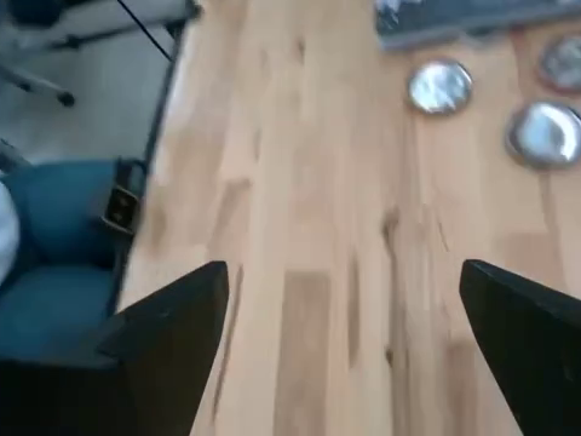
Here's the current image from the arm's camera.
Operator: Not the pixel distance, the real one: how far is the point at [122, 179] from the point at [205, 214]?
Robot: 107mm
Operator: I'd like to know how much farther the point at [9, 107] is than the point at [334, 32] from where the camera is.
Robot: 1621mm
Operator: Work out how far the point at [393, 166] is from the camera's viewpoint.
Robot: 366mm
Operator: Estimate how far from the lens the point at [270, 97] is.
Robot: 457mm
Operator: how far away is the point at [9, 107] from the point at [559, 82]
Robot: 2479mm
